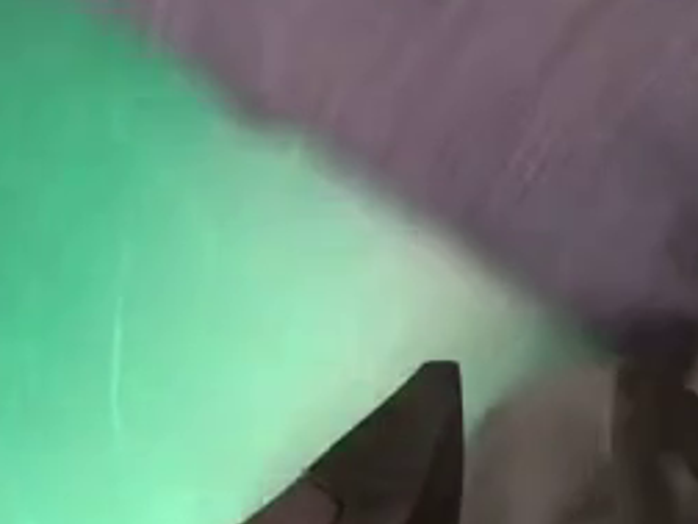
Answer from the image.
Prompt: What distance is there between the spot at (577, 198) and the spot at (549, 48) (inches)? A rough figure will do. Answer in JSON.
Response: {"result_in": 1}

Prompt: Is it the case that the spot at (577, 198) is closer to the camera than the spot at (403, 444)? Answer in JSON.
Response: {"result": false}

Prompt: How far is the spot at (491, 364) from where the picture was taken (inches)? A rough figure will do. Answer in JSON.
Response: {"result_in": 7}

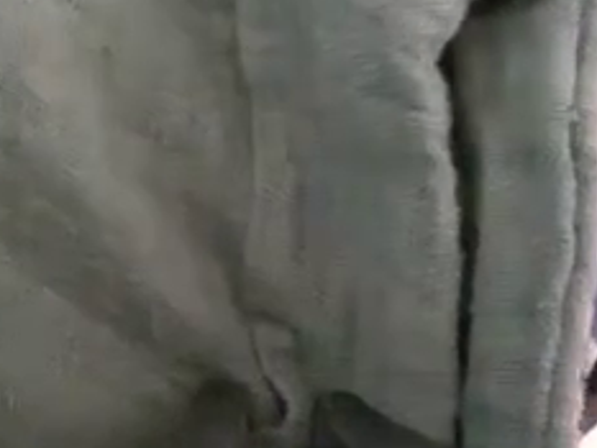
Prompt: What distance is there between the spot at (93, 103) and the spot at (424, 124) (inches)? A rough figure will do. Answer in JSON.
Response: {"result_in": 2}

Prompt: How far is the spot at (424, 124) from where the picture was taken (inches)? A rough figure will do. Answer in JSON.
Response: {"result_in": 4}

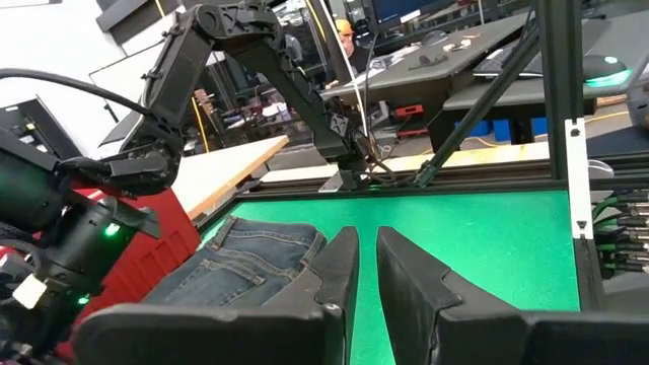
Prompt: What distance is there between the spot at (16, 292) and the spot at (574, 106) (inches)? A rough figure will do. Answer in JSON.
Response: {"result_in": 23}

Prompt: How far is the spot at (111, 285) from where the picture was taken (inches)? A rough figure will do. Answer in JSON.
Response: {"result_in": 21}

